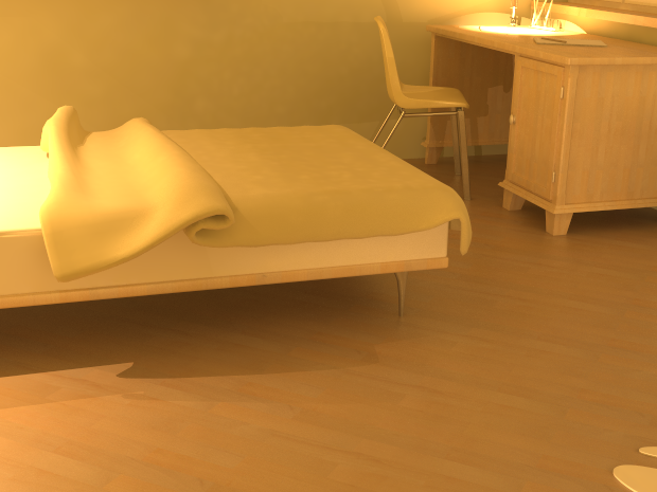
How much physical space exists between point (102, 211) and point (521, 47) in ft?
6.94

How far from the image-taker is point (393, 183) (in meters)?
2.83

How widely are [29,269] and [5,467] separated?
0.60m

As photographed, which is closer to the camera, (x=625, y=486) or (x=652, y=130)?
(x=625, y=486)

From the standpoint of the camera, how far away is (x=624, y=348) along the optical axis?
273 cm

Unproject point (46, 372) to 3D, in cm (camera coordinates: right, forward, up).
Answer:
(-75, 254, -34)

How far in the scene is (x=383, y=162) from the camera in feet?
10.2

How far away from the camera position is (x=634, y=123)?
3795 mm

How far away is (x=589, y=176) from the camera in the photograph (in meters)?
3.81

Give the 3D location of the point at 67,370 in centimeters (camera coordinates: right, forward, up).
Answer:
(-70, 255, -34)

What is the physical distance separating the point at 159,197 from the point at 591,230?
2043 millimetres

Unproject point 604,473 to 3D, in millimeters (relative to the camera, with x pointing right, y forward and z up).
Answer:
(621, 2070, -513)

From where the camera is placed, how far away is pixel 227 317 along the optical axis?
292 centimetres

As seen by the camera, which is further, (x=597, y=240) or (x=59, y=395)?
(x=597, y=240)

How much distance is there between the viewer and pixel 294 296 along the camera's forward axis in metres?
3.10

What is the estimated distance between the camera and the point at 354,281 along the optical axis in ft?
10.7

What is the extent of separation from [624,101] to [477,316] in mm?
1345

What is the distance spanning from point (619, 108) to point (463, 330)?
1.43m

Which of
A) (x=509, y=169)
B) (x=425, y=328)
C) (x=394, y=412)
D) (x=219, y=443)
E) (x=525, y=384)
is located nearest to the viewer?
(x=219, y=443)

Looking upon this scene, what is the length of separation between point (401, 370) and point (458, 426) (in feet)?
1.10

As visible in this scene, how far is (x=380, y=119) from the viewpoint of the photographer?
5.02 m

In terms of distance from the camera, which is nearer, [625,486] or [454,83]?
[625,486]

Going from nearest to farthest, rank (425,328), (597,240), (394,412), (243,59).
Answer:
1. (394,412)
2. (425,328)
3. (597,240)
4. (243,59)
